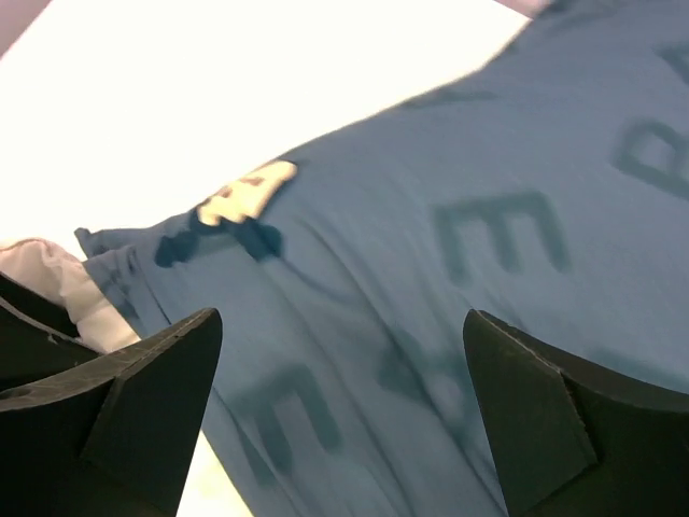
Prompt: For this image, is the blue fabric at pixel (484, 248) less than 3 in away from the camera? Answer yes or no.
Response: no

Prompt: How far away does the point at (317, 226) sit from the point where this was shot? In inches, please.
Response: 8.4 in

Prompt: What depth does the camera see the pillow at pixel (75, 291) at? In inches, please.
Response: 9.8 in

